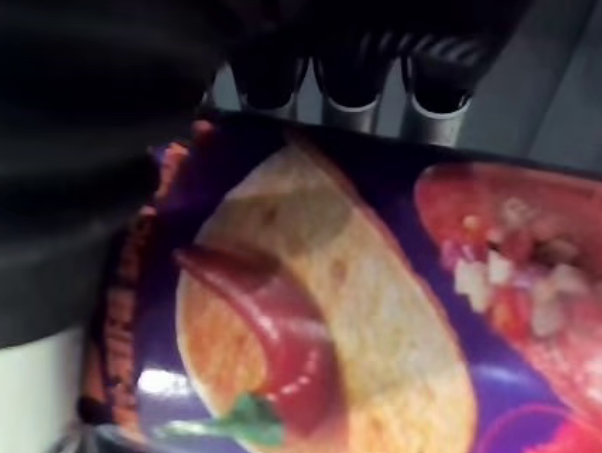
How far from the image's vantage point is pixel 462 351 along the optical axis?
67 millimetres

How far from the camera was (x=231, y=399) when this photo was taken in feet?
0.238

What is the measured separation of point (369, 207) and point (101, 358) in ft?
0.189

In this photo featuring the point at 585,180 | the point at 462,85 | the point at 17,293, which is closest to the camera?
the point at 17,293

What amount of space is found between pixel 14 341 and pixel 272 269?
1.61 inches

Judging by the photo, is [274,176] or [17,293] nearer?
[17,293]

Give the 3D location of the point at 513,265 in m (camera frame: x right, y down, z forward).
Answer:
(0.033, 0.006, 0.068)

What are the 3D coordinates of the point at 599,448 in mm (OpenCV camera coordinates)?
(43, 32, 61)

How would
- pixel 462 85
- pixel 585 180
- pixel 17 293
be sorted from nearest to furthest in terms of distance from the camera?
pixel 17 293 → pixel 585 180 → pixel 462 85

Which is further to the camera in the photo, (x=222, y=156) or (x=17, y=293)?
(x=222, y=156)

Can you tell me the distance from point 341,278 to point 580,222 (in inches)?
1.53

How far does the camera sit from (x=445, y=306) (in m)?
0.069

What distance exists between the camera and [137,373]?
76 millimetres

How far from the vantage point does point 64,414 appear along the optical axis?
0.073 m

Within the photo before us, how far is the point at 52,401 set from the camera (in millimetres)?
70

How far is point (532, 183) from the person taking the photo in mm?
76

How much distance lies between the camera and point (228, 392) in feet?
0.238

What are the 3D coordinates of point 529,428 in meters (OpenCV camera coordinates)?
(0.034, 0.030, 0.063)

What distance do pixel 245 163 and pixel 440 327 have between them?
4.5 centimetres

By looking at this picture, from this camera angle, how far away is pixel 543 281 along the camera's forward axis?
0.219 ft

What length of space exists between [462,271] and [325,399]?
31 millimetres

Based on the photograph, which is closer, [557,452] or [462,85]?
[557,452]
